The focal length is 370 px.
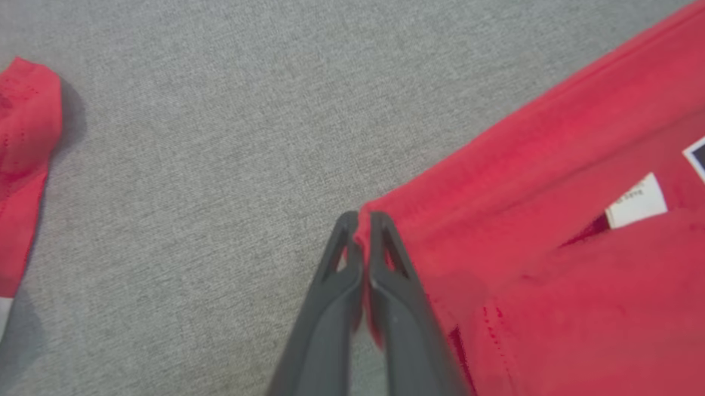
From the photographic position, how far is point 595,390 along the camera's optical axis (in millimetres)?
122

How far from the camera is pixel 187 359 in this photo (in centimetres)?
13.6

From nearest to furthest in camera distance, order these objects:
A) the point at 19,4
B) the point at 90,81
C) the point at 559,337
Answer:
the point at 559,337 → the point at 90,81 → the point at 19,4

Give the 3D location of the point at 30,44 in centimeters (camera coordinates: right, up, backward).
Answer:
(-15.8, 7.5, -18.2)

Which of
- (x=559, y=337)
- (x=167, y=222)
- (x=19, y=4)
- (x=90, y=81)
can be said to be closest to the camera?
(x=559, y=337)

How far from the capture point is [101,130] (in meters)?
0.162

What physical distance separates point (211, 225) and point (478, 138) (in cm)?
11.2

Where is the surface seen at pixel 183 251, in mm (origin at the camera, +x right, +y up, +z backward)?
(-65, -21, -145)

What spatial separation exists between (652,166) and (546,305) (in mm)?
76

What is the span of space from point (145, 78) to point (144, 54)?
13mm

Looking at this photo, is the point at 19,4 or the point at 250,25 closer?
the point at 250,25

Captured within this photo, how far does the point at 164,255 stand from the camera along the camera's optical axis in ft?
0.478

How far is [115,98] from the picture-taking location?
0.166 m

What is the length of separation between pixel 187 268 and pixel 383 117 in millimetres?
97

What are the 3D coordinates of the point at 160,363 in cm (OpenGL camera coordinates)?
(-7.0, -6.1, -13.7)

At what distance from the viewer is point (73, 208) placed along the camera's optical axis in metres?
0.154

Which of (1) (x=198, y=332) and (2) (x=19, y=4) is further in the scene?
(2) (x=19, y=4)

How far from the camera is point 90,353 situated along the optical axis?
13.9 cm

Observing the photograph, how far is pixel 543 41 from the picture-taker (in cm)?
15.8

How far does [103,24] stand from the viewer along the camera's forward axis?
180mm

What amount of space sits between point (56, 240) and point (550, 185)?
19.9 cm

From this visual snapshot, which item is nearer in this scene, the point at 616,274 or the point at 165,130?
the point at 616,274

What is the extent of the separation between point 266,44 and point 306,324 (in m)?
0.139
